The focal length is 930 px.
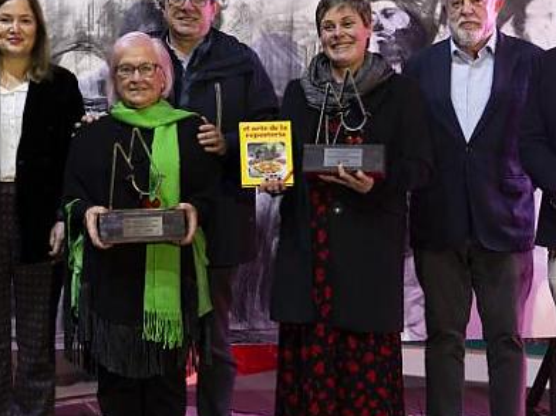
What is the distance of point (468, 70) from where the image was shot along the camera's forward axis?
3283 mm

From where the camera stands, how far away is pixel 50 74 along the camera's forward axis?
3.09 m

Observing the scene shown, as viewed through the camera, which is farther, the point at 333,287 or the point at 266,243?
the point at 266,243

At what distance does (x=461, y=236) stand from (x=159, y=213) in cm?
110

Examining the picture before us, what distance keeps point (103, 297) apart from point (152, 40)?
80cm

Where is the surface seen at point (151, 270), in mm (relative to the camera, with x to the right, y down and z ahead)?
(-379, 187, 2770)

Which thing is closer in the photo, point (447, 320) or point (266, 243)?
point (447, 320)

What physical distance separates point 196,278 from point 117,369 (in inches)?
14.8

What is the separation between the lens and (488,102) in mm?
3203

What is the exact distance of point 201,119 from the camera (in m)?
2.93

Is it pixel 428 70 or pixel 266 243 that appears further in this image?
pixel 266 243

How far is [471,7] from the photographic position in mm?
3192

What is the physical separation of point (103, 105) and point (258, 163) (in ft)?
4.61

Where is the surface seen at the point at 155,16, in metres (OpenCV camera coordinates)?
(-0.53, -0.83, 4.03)

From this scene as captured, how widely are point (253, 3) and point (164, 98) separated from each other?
1.29 m

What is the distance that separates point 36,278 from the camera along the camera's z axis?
10.1 ft

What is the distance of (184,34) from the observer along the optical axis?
329cm

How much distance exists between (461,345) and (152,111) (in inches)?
53.5

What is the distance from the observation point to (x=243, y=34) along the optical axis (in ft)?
13.3

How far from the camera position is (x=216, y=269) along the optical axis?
3221 mm

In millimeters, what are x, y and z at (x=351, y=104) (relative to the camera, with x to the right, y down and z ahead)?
(232, -327, 2953)
